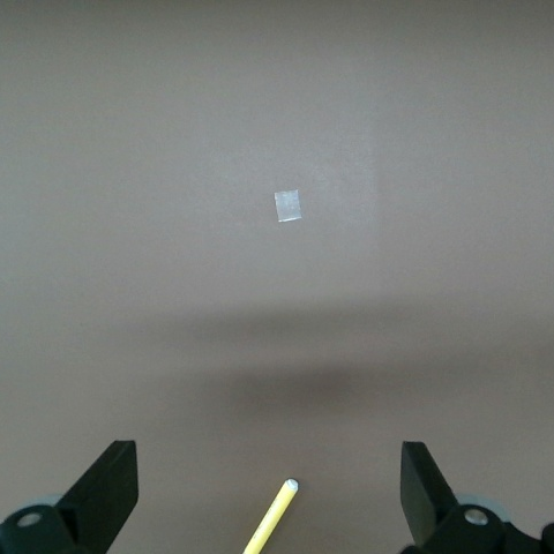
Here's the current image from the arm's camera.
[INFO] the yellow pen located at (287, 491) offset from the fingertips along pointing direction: 298 millimetres.
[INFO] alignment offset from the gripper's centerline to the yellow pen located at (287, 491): Left: 1 millimetre; down: 189 millimetres.
